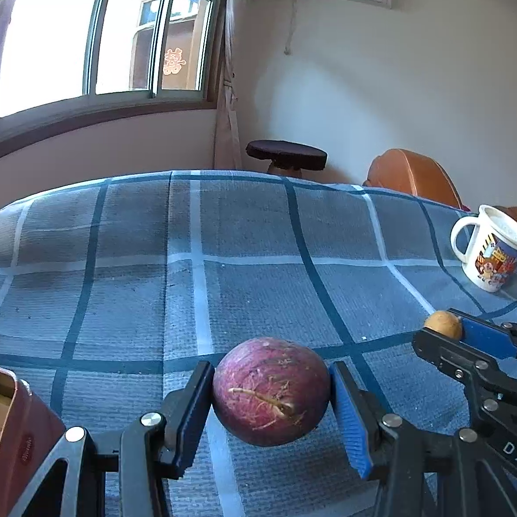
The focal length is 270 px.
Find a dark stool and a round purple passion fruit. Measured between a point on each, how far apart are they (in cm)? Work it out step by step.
Dark stool: at (286, 155), depth ≈ 173.3 cm
Round purple passion fruit: at (271, 390), depth ≈ 9.1 cm
Gap across the image ≈ 104.8 cm
Depth gap = 173.3 - 9.1 = 164.2 cm
Total distance = sqrt(gap across the image^2 + depth gap^2) = sqrt(104.8^2 + 164.2^2) = 194.8 cm
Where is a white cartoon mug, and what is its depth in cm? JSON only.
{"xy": [491, 249], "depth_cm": 25.9}
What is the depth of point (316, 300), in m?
0.225
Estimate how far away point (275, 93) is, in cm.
187.3
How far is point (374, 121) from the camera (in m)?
1.811
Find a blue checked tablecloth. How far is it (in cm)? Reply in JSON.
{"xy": [135, 267], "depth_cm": 21.5}
